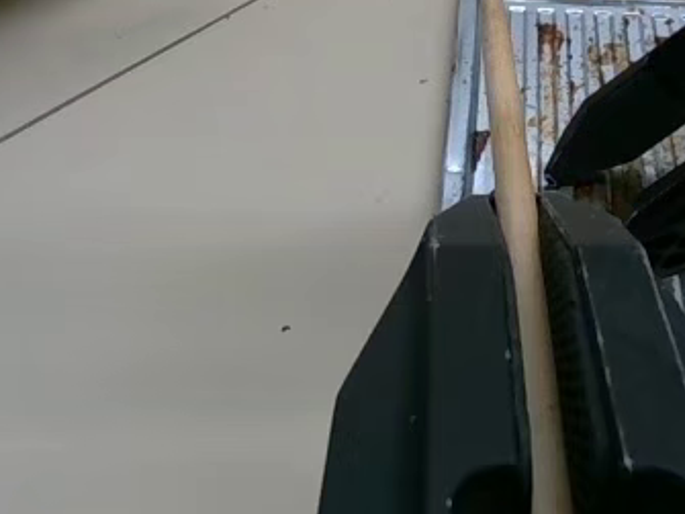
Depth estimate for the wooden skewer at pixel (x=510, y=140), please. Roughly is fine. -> 11 cm.
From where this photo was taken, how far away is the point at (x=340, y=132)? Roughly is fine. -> 29 cm from the camera.
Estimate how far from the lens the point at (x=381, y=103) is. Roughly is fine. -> About 29 cm from the camera.
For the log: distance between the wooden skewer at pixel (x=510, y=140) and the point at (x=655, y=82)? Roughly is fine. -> It's about 16 cm.
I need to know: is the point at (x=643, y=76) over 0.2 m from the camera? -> Yep.
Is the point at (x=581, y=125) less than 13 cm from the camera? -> Nope.
